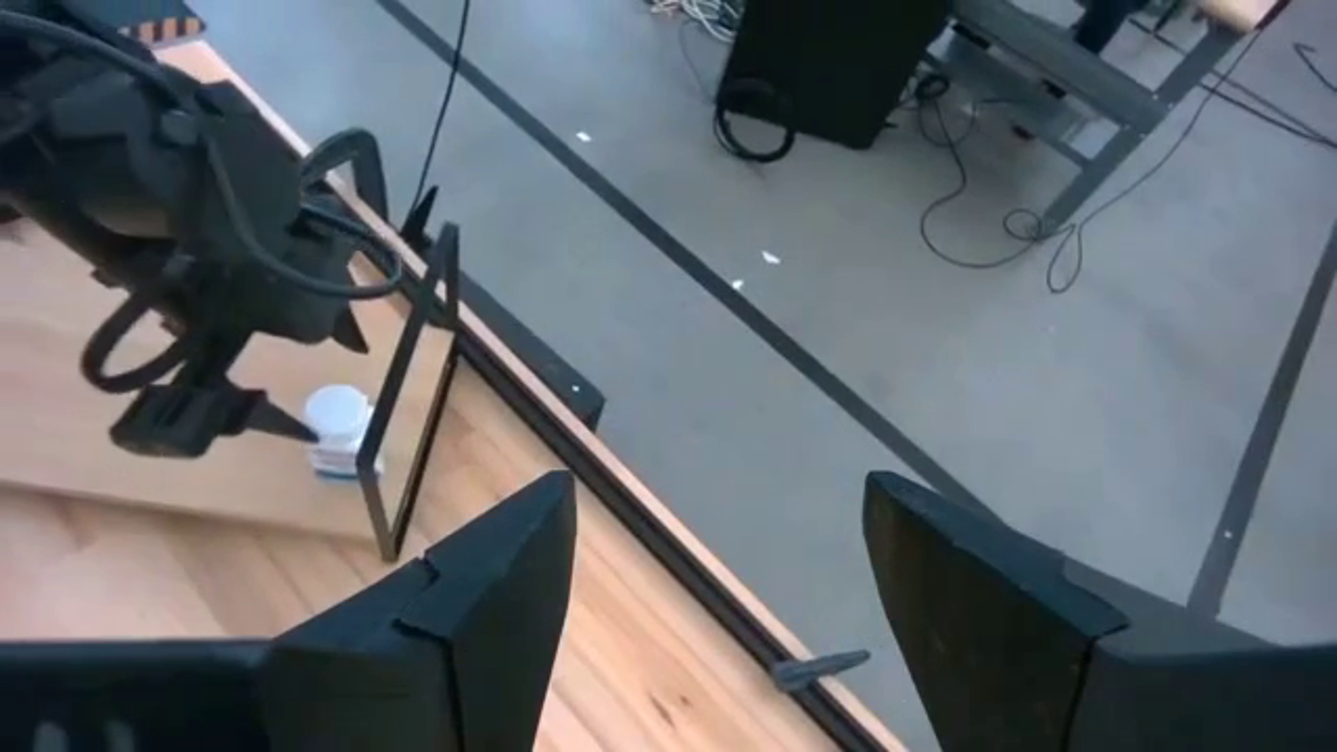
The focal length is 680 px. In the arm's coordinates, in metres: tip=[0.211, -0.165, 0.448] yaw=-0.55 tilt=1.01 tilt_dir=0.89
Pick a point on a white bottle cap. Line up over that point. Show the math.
White bottle cap: pixel (337, 404)
Spot straight below the gripper: below the picture
Error right in the picture ~ -0.170 m
Error up in the picture ~ 0.210 m
Picture right, in the arm's axes = (cos(yaw), sin(yaw)) = (cos(-0.55), sin(-0.55)) = (0.853, -0.523)
Picture up, in the arm's axes = (-sin(yaw), cos(yaw)) = (0.523, 0.853)
Move = error right * picture right + error up * picture up = -0.170 * (0.853, -0.523) + 0.210 * (0.523, 0.853) = (-0.035, 0.268) m
Goal = tip + move = (0.211, -0.165) + (-0.035, 0.268) = (0.176, 0.103) m
Distance to move = sqrt((-0.035)**2 + 0.268**2) = 0.270 m
Lined up before the move (within 0.02 m)? 0.270 >= 0.02, so no
